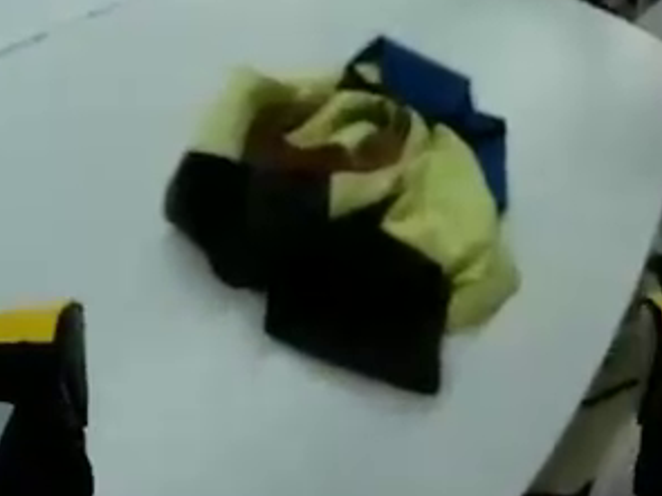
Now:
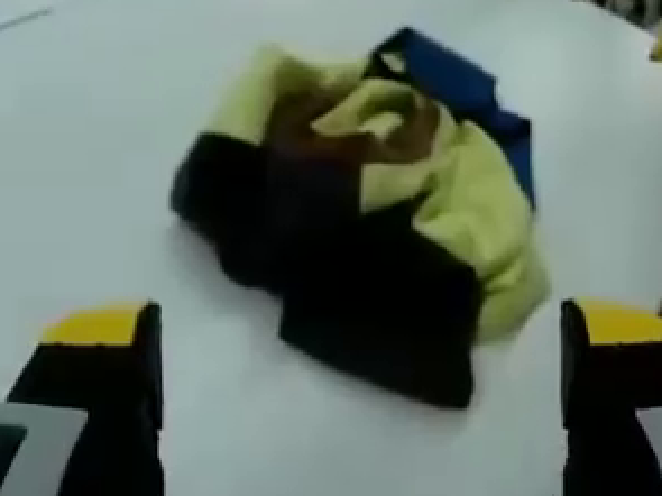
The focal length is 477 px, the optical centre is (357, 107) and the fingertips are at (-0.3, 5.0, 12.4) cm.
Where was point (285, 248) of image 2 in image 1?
[267, 252]
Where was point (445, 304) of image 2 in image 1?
[413, 298]
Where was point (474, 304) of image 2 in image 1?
[442, 297]
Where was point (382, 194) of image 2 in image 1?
[351, 199]
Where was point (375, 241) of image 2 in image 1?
[350, 242]
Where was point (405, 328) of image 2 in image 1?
[377, 321]
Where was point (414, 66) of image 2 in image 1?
[388, 74]
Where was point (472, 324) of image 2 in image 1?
[440, 316]
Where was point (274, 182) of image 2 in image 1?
[254, 193]
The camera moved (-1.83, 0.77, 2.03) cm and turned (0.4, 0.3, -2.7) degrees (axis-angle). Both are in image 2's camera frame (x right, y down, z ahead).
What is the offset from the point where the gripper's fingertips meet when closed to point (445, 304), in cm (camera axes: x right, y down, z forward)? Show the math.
Match in image 1: (413, 298)
Lens distortion: large, but it mostly cancels out here
Without the rotation = (413, 298) rotated by (-0.4, -0.3, 2.7) degrees = (401, 304)
Parallax in x = 401 − 445 = -44 px
Pixels from centre = 401 − 357 = 44 px
Depth = (focal length × move right − pixels from centre × move ahead) / parallax = (477 × (-1.83) − 44 × 2.03) / (-44) = (-872.91 − 89.32) / (-44) = -962.23 / (-44) = 21.9 cm
Right of the camera ≈ 4.4 cm
Down from the camera ≈ 9.7 cm
Offset = (right, down, depth) − fingertips = (4.4, 9.7, 21.9) − (-0.3, 5.0, 12.4) = (4.7, 4.7, 9.5) cm
Would the fingertips close on that exact spot? no
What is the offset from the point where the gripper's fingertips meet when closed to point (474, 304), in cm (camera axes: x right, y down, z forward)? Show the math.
Match in image 1: (442, 297)
Lens distortion: too large to triangulate
Depth ≈ 21.6 cm
Right of the camera ≈ 5.8 cm
Down from the camera ≈ 9.7 cm
Offset = (right, down, depth) − fingertips = (5.8, 9.7, 21.6) − (-0.3, 5.0, 12.4) = (6.1, 4.7, 9.2) cm
Would the fingertips close on that exact spot? no
